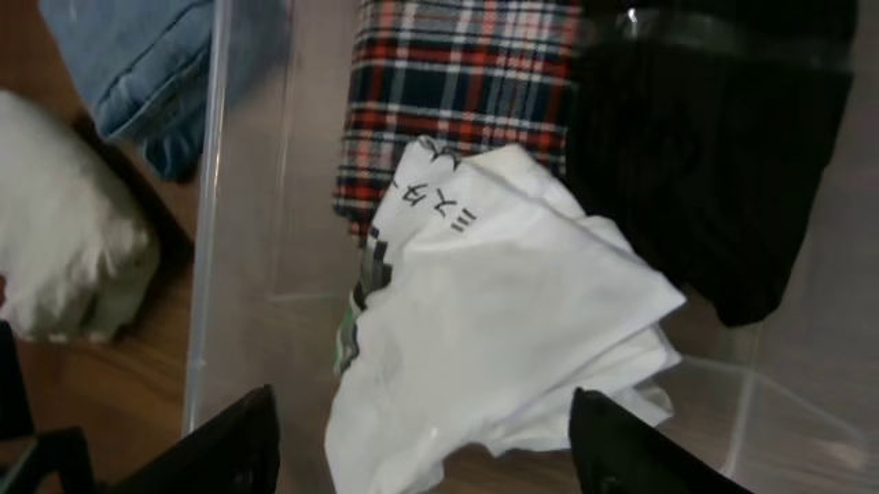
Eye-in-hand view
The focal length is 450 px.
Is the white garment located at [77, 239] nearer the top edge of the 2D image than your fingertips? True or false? True
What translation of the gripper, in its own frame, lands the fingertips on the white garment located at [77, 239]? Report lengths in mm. 277 mm left, then 65 mm down, then 236 mm forward
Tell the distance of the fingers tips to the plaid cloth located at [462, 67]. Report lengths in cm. About 18.8 cm
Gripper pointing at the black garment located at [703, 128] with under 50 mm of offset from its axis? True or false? False
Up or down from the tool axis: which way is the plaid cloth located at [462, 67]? Up
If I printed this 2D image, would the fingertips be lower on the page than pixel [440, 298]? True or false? True
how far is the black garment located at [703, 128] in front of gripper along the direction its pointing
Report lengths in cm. About 10.7 cm
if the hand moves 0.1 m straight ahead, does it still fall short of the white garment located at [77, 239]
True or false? True
